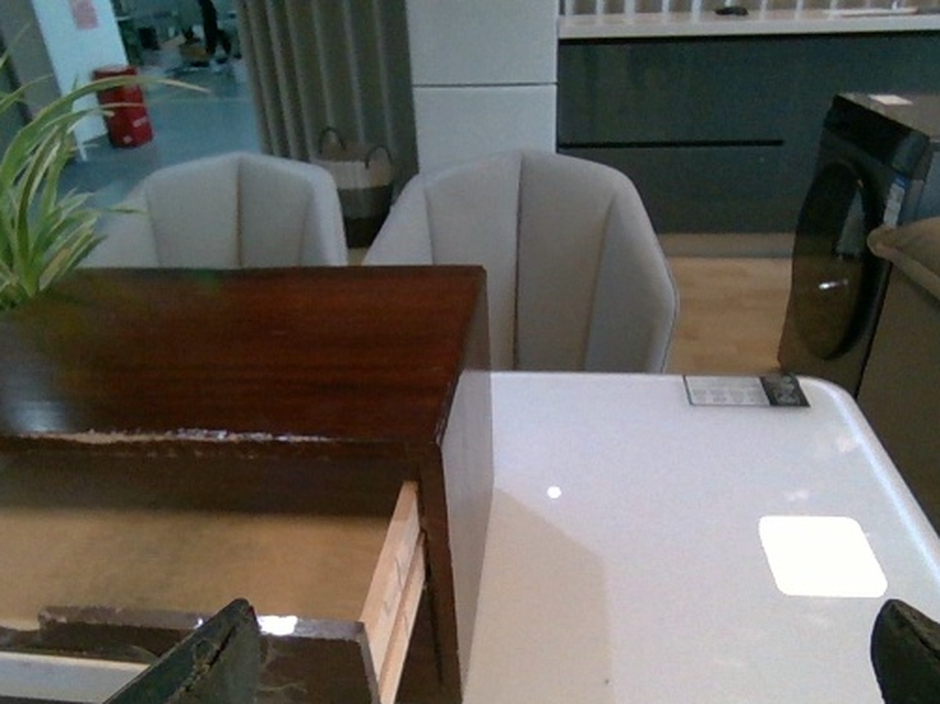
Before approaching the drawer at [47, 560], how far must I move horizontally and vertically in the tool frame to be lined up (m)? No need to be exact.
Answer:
left: 0.28 m and down: 0.20 m
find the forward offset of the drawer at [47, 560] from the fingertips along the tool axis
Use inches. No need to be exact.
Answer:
11 in
